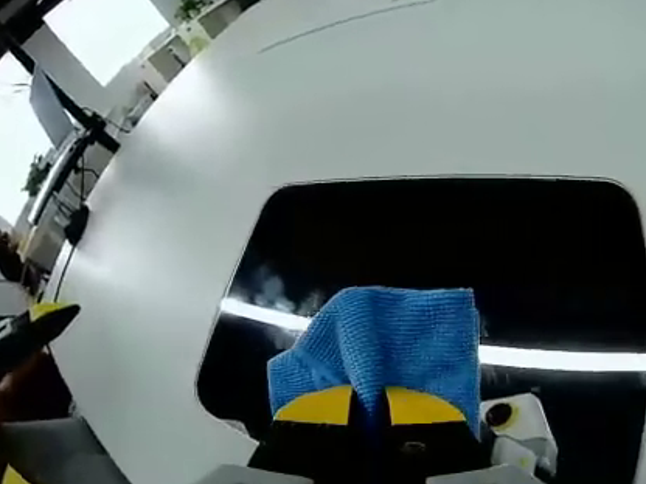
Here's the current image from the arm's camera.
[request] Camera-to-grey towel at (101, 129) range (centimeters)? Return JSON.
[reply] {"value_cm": null}
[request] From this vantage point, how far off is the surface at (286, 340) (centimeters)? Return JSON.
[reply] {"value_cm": 16.5}
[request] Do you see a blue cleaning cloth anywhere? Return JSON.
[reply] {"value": true}
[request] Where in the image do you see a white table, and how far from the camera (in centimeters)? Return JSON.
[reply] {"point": [581, 51], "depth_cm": 16.6}
